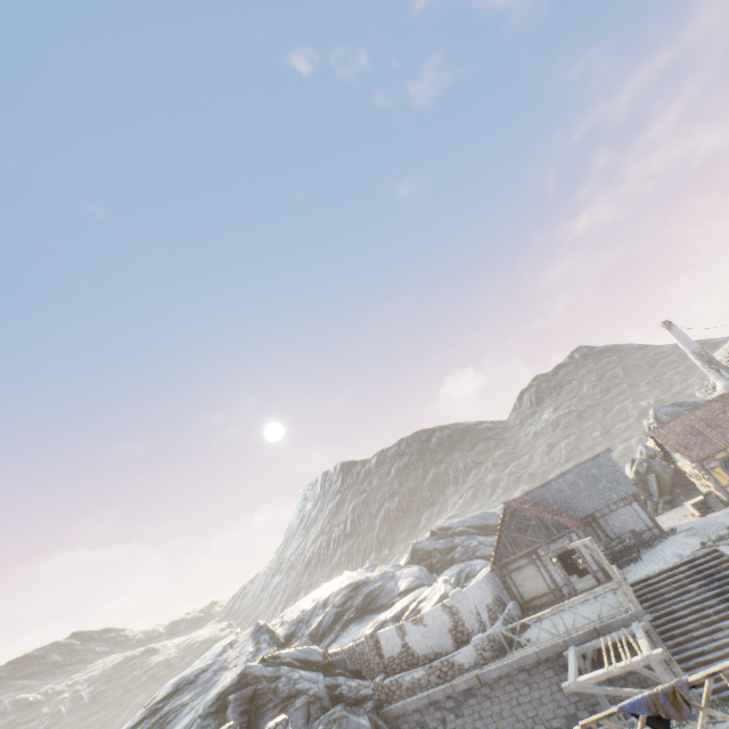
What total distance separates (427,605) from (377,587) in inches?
388

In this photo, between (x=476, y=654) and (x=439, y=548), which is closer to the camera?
(x=476, y=654)

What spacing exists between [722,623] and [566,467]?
230 feet

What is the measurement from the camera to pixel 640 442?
222 feet

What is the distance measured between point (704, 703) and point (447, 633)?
14.5 m

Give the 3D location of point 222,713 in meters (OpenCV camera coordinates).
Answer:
(-7.61, 18.74, 19.56)

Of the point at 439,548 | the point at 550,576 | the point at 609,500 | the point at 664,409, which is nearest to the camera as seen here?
the point at 550,576

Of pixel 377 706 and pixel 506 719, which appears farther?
pixel 377 706

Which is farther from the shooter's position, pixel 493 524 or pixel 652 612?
pixel 493 524

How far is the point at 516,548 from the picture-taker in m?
23.1

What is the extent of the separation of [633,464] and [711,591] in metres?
20.9

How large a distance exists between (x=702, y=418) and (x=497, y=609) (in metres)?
19.9

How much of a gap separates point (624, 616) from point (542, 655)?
13.1ft

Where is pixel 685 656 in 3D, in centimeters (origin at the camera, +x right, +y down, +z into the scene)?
(1329, 1211, 1511)

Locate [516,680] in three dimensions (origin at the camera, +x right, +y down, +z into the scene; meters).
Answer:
(7.02, 14.59, 16.83)

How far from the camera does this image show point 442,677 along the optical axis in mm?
18469

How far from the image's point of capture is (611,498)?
25.3m

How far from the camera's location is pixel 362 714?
61.2 ft

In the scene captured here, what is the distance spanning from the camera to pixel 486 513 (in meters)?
44.9

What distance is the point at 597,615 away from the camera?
16.9 metres

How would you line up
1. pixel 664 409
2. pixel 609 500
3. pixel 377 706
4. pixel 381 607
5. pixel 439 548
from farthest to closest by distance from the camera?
pixel 439 548, pixel 664 409, pixel 381 607, pixel 609 500, pixel 377 706

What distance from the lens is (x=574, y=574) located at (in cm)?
2591

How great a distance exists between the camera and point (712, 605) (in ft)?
52.4
